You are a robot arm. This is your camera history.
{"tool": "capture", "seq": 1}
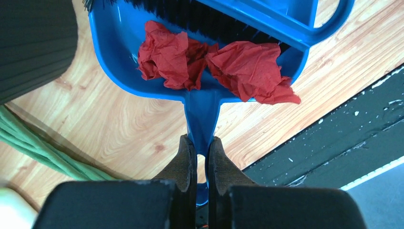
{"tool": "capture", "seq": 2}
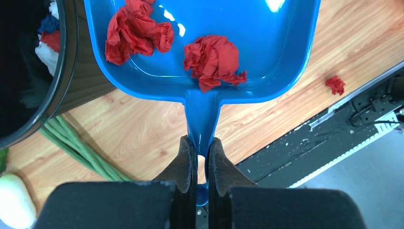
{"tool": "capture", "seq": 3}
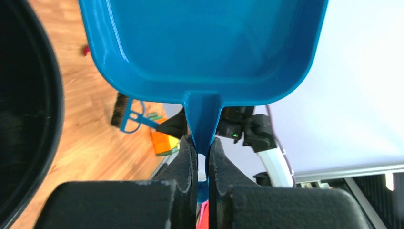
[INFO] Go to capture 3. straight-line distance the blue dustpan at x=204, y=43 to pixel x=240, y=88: 3.5 cm.
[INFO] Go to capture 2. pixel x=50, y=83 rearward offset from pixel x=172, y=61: 26.7 cm.
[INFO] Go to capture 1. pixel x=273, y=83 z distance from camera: 9.7 cm.
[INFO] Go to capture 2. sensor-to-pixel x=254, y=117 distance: 45.6 cm.
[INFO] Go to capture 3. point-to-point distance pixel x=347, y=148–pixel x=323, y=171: 14.0 cm.
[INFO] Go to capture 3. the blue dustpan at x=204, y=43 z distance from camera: 12.3 cm.
